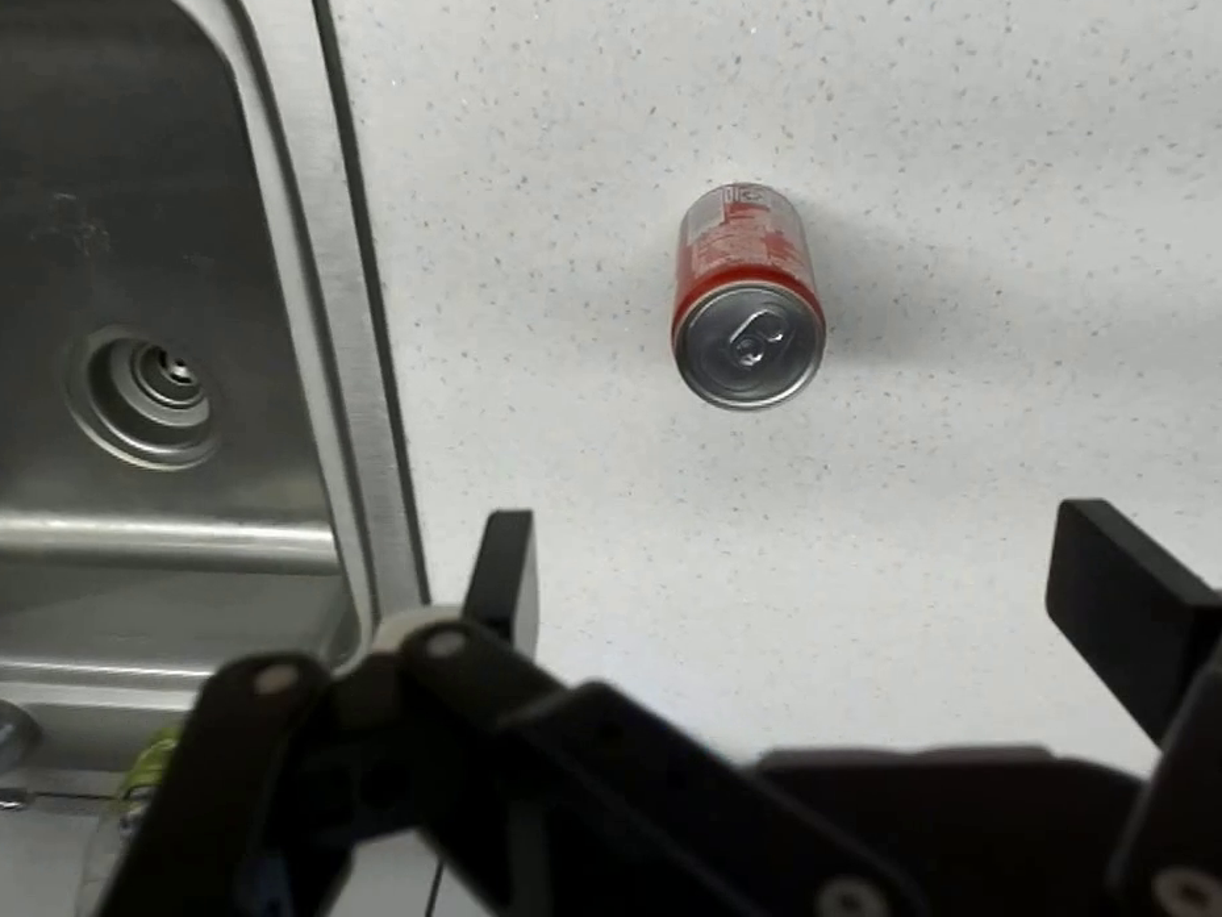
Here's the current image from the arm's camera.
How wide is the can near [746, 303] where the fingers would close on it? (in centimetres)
5.1
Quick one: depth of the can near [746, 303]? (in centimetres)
35.2
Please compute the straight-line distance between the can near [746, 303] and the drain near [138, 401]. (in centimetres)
52.5
